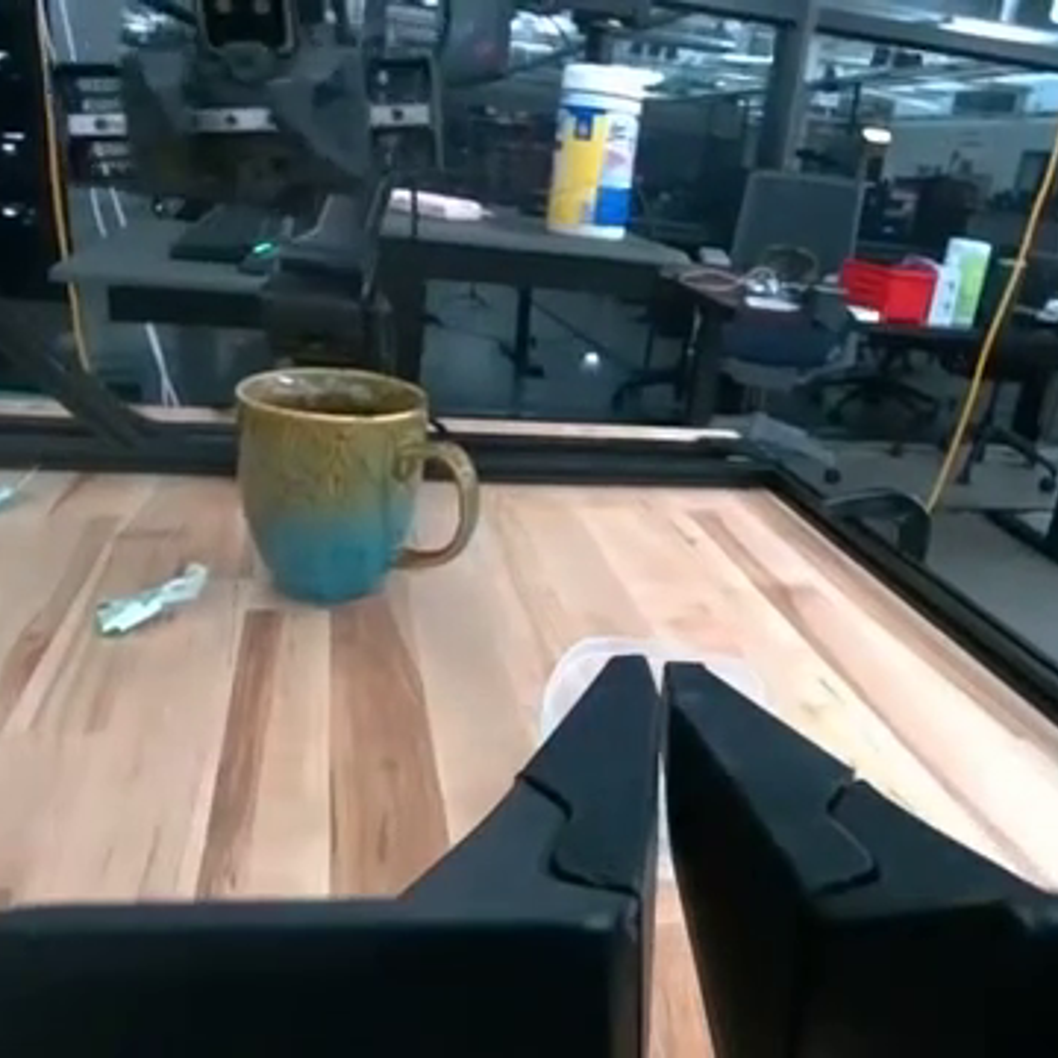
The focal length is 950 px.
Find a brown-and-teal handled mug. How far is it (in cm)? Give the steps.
Pixel: (336, 454)
Edge pixels: (245, 499), (464, 455)
Span in the image = √((464 - 245)² + (499 - 455)²) = 223 px
Actual span ≈ 11.9 cm
Distance from the camera = focal length · actual span / span in the image = 950 · 11.9 / 223 = 50.7 cm
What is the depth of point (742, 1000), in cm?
7.3
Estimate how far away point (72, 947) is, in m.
0.034
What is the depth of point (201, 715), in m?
0.420
